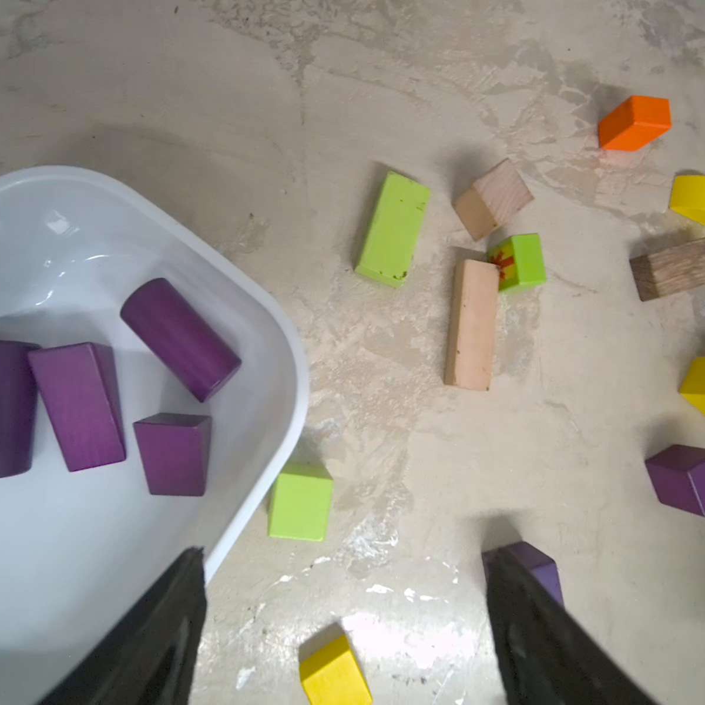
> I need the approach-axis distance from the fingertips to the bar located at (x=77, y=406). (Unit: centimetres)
Approx. 9.9 centimetres
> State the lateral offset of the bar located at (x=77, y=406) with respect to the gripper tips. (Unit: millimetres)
Left 134 millimetres
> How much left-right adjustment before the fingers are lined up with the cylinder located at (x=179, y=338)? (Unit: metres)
Left 0.083 metres
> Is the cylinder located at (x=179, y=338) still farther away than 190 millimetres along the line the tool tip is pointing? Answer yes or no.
No
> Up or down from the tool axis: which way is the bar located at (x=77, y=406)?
Down
